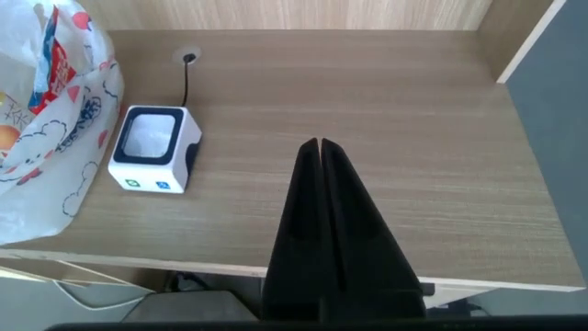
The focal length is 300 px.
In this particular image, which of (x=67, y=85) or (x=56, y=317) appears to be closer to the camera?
(x=67, y=85)

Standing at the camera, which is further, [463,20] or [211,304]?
[211,304]

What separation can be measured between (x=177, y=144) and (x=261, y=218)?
15.2cm

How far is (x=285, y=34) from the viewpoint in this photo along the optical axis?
587mm

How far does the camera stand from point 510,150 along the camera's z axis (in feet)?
1.448

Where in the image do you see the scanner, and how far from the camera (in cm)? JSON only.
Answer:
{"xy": [153, 146], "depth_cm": 41.5}

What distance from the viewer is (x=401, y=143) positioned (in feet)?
1.460

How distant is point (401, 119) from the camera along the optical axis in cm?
46.9

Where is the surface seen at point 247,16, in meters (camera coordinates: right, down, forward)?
(-0.087, -0.286, 0.576)

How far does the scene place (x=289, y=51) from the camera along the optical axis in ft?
1.839

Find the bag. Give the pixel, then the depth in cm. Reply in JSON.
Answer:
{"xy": [46, 175], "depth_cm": 39.4}

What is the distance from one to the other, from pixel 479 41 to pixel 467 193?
1.059ft

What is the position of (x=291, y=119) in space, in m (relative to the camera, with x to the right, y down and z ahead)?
(-0.001, -0.070, 0.474)

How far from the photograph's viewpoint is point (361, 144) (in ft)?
1.461

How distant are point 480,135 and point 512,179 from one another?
0.077 meters

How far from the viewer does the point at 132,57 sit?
57.7 cm

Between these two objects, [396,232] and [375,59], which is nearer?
[396,232]

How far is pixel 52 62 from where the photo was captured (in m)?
0.390

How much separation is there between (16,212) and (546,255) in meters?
0.656
